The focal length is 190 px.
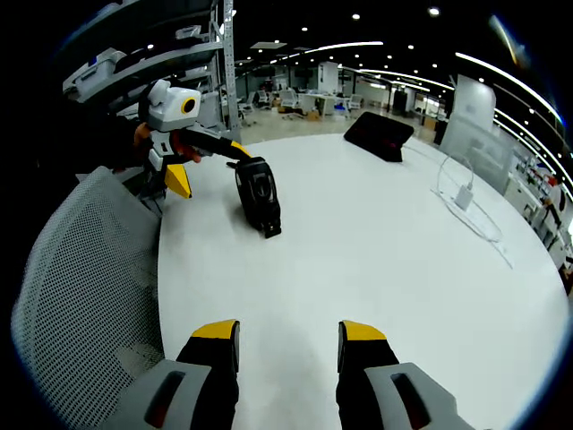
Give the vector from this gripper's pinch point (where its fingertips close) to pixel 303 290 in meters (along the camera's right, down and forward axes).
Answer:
(0.012, 0.005, 0.070)

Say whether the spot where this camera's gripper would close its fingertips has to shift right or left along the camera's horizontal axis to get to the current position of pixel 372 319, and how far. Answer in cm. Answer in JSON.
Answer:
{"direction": "right", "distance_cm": 8.4}

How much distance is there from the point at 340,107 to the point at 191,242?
489.2 centimetres

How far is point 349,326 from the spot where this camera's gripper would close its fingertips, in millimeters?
47

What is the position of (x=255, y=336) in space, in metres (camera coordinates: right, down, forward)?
(-0.030, 0.103, 0.158)

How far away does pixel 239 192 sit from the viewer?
0.852ft

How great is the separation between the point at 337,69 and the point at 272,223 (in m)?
5.81

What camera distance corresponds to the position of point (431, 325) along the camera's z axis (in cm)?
14.8

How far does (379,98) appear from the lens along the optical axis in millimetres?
4045

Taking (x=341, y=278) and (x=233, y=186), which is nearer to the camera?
(x=341, y=278)

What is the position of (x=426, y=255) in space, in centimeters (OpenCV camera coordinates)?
(20.2, 4.0, 22.1)

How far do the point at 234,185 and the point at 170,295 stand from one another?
0.778 ft

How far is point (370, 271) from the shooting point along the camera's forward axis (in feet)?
0.69

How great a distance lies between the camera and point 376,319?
0.17m

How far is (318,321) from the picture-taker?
0.17 meters

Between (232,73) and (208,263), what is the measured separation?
96.8cm

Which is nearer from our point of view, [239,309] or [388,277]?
[239,309]

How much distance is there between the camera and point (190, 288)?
0.19 m

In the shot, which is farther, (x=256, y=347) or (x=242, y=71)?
(x=242, y=71)

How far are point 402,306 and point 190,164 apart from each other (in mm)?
570

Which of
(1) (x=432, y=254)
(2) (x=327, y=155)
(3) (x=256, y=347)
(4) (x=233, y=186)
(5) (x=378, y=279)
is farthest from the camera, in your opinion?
(2) (x=327, y=155)

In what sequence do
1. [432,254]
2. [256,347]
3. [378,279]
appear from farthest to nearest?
1. [432,254]
2. [378,279]
3. [256,347]

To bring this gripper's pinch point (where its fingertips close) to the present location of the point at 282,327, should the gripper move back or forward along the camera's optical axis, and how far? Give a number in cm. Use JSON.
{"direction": "forward", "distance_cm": 4.0}

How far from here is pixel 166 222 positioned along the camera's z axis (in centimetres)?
28.4

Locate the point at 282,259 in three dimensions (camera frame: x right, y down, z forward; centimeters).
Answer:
(-0.6, 3.7, 22.7)

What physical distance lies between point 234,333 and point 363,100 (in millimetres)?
5946

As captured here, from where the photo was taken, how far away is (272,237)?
25.2 cm
